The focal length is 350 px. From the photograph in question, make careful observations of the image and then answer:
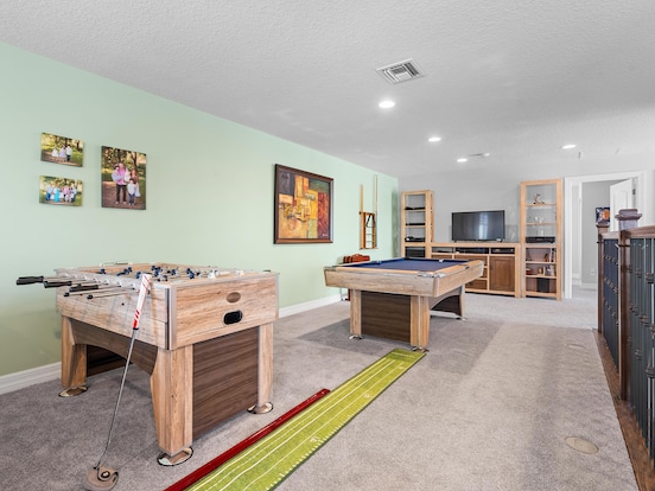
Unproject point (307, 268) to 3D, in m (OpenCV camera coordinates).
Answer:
(-0.29, 0.34, 5.16)

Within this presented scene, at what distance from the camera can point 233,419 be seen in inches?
80.5

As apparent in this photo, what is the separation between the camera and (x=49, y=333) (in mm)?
2653

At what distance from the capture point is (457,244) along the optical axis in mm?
6824

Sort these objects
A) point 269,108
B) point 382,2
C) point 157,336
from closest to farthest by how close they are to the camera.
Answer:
point 157,336 < point 382,2 < point 269,108

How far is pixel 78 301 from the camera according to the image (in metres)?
2.15

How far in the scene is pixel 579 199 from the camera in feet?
24.7

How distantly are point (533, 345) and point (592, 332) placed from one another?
1.04 meters

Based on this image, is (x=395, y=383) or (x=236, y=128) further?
(x=236, y=128)

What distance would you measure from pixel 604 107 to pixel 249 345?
13.8 ft

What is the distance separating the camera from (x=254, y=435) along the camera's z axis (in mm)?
1823

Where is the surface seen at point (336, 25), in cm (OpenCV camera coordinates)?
(6, -142, 223)

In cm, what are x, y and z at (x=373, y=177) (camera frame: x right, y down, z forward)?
(92, -137, 696)

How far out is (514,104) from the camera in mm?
3543

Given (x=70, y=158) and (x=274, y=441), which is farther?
(x=70, y=158)

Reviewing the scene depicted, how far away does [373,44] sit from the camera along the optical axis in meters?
2.43

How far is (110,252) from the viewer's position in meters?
2.97

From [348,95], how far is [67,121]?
236 cm

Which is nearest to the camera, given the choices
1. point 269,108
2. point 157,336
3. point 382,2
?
point 157,336

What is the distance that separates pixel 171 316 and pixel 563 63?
129 inches

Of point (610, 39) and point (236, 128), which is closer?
point (610, 39)

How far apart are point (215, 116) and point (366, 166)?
3.41m

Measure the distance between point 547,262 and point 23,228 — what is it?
717cm
